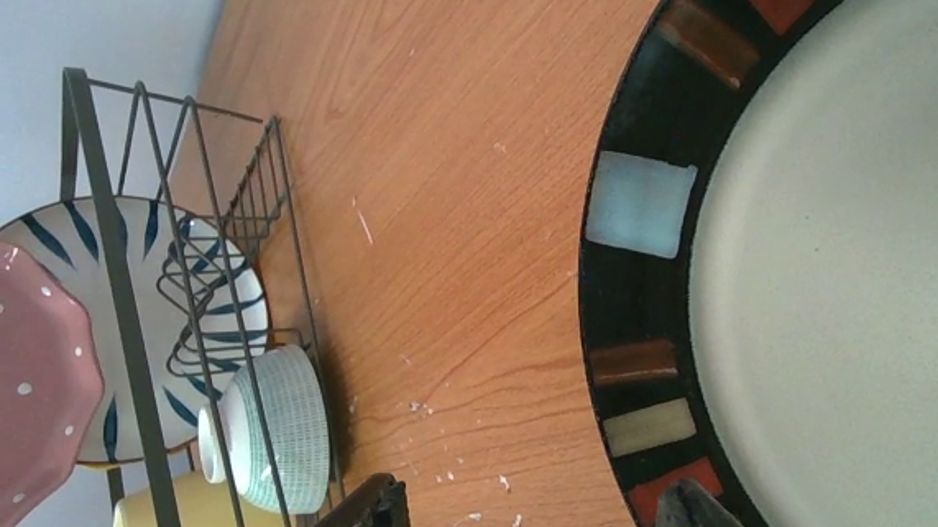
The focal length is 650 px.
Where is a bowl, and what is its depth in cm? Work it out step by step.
Pixel: (289, 403)
Edges: (261, 357), (293, 513)
Size in pixels = sqrt((293 - 261)^2 + (513 - 357)^2) = 159 px
Actual size ≈ 9.9 cm
Distance from the camera = focal length * actual size / size in pixels = 650 * 9.9 / 159 = 40.5 cm
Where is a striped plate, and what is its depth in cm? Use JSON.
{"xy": [56, 233], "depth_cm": 40.8}
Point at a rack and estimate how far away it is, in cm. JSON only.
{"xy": [194, 274], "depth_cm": 44.0}
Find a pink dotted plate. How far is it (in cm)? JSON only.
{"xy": [53, 386], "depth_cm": 38.1}
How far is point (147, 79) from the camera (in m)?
0.606
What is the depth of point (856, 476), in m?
0.154
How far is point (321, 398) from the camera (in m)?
0.399
